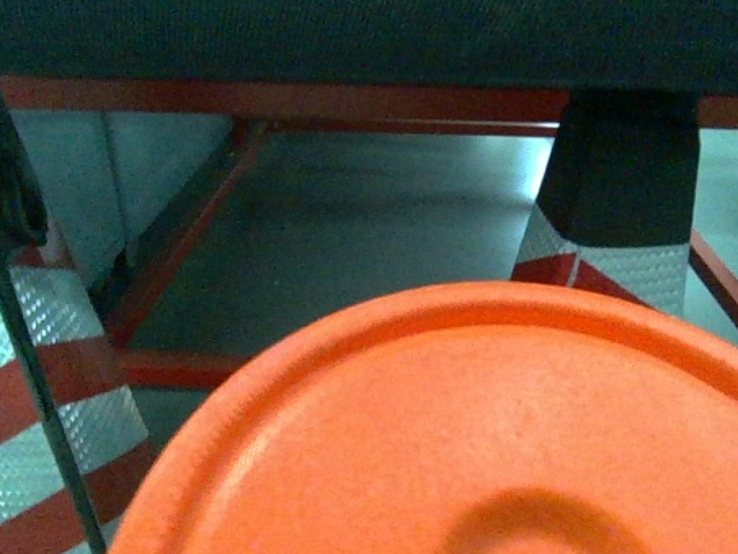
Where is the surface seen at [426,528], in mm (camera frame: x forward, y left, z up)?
(64, -6, -25)

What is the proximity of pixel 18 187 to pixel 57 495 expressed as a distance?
26.9cm

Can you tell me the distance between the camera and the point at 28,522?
582 mm

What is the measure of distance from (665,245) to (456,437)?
51.4cm

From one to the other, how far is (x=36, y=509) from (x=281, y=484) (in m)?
0.613

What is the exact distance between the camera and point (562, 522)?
64 millimetres

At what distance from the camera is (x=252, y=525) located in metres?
0.066

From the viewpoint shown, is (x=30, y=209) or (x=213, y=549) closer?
(x=213, y=549)

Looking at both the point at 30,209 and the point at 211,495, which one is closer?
the point at 211,495

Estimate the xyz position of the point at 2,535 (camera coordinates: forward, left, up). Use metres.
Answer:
(0.586, 0.331, -0.234)

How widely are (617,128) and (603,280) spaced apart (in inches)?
4.70

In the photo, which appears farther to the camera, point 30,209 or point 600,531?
point 30,209

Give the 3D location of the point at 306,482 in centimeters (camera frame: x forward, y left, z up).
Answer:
(6.8, 0.7, -2.2)

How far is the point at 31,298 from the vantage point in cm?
53.7

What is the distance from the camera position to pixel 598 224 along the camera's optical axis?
51.8cm

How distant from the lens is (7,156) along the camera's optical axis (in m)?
0.523

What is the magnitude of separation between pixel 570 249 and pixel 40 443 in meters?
0.471

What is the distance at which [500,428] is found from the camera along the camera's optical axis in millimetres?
70

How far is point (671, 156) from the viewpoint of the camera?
50.4 cm

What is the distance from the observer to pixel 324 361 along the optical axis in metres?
0.076

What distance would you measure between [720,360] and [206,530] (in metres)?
0.059
